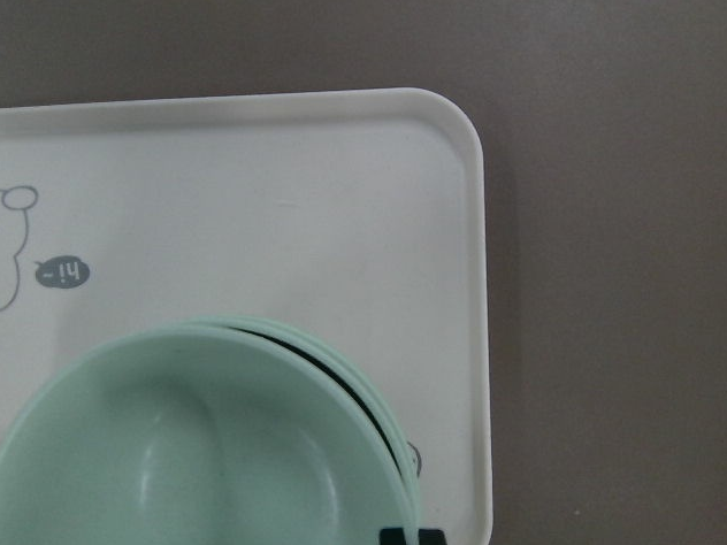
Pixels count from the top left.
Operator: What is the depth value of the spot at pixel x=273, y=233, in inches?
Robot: 9.9 inches
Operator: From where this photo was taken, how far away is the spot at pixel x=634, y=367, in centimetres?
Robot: 23.3 centimetres
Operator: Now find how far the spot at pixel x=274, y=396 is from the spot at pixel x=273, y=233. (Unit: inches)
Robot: 3.1 inches
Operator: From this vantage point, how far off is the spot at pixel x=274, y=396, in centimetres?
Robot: 20.9 centimetres
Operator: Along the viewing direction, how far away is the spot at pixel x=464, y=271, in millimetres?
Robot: 241 millimetres
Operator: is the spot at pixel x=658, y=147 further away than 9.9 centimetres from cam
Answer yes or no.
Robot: Yes
